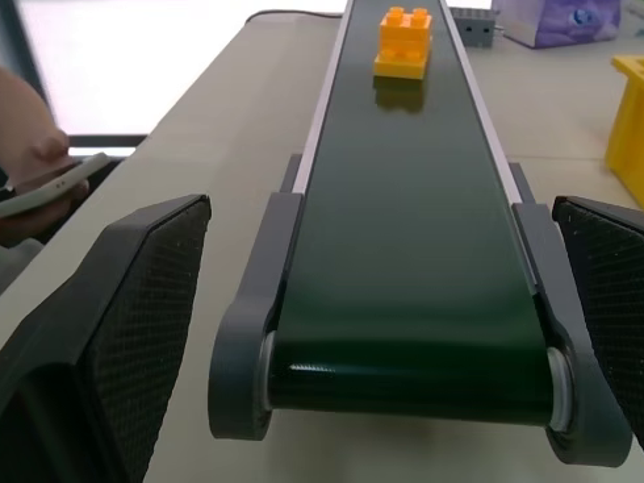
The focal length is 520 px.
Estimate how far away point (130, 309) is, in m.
0.07
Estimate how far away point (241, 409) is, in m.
0.14
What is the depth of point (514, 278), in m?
0.16
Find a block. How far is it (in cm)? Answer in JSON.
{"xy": [404, 32], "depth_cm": 31.5}
